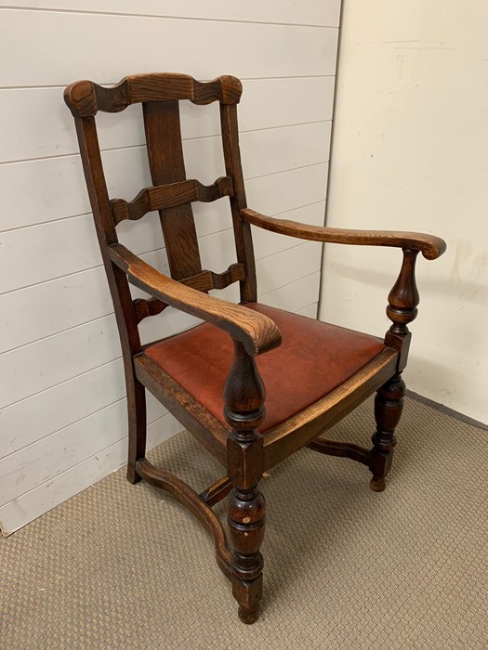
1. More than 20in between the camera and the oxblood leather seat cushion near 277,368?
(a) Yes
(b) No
(a) Yes
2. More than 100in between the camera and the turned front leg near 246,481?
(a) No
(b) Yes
(a) No
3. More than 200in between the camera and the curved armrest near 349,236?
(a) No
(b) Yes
(a) No
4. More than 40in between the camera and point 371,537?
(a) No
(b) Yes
(b) Yes
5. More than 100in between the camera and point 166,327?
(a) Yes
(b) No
(b) No
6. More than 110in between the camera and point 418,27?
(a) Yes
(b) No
(b) No
